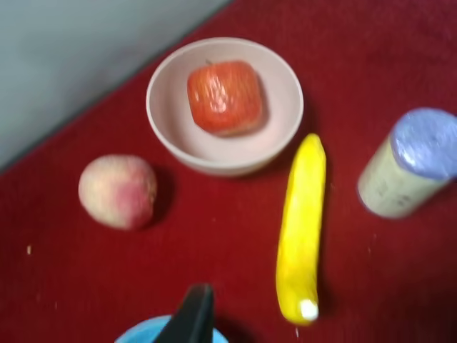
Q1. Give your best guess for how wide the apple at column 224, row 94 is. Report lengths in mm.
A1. around 70 millimetres

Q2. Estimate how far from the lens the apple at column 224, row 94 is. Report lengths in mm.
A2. around 402 millimetres

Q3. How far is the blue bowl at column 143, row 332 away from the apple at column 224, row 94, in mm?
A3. around 214 millimetres

